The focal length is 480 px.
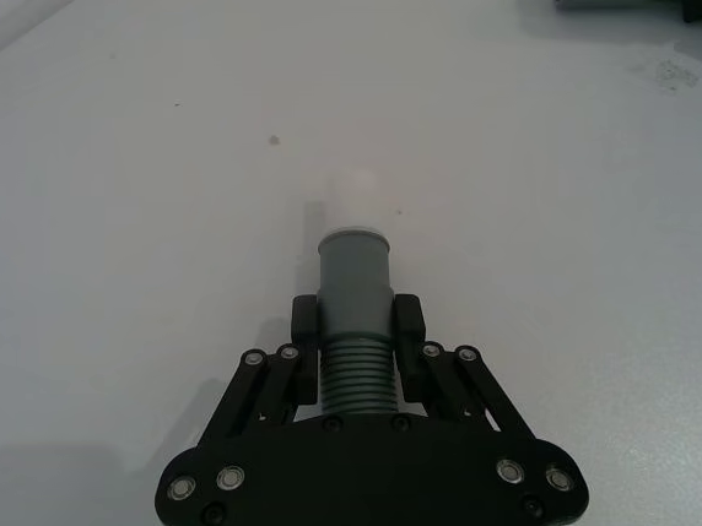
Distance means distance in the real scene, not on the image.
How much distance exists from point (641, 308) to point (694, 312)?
0.064 feet

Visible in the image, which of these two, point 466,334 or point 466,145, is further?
point 466,145

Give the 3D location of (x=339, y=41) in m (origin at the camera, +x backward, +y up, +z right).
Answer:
(-0.246, 0.114, -0.006)

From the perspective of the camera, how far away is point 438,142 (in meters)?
0.21

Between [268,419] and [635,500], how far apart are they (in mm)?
115

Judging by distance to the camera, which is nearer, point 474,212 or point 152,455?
point 152,455

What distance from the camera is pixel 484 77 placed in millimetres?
236

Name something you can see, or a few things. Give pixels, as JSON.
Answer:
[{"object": "white stub", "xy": [351, 200]}]

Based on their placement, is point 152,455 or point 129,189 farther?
point 129,189

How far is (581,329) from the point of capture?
17.5cm

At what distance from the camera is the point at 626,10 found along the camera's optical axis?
26.3 centimetres

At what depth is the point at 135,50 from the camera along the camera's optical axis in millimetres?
243

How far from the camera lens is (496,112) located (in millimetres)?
225

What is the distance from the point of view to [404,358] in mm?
153

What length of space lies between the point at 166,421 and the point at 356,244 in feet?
0.29

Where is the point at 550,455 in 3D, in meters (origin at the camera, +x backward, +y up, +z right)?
(-0.110, -0.043, 0.045)

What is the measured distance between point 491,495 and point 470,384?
1.84 inches

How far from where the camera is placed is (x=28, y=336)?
0.17 metres
